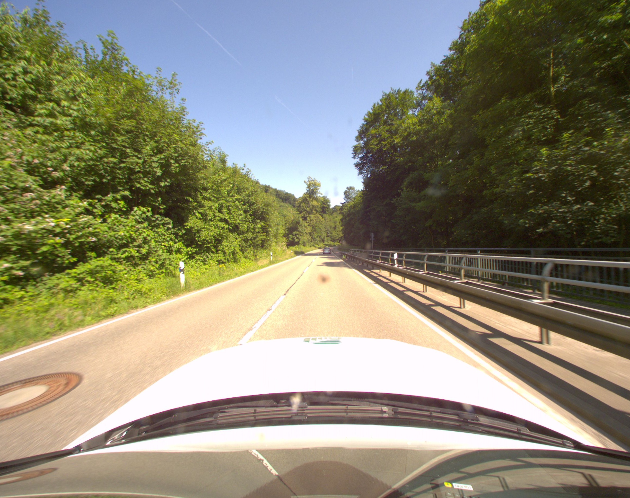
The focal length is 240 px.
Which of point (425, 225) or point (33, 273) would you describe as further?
point (425, 225)

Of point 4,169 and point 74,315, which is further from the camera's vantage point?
point 4,169

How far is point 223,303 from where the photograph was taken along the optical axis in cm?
672

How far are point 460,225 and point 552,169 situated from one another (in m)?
7.84

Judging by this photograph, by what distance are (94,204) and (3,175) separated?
2.78 metres

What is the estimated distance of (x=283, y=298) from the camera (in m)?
7.34

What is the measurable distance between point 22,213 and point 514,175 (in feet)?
53.1

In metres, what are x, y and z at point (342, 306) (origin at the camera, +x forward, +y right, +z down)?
(6.26, 0.60, 1.53)

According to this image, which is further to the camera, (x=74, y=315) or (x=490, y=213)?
(x=490, y=213)

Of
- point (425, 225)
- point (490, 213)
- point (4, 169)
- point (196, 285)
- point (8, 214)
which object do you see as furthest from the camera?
point (425, 225)

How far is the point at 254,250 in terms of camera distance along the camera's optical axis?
75.7 ft

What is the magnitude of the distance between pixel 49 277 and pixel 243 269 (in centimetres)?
1047

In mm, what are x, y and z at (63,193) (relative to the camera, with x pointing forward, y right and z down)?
(6847, -7431, -1543)

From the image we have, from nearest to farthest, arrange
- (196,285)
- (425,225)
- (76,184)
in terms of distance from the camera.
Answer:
(76,184) < (196,285) < (425,225)

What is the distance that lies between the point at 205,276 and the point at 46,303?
22.6ft

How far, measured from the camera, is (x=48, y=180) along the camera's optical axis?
22.7ft

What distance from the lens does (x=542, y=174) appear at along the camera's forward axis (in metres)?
8.84

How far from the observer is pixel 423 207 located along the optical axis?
20.4 meters

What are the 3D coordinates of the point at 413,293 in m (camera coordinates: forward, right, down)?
(7.23, 2.89, 1.39)

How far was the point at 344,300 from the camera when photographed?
6949 millimetres

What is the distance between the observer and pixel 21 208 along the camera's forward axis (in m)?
5.42

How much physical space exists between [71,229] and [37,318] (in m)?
2.83

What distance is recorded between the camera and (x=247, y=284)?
10.4 meters
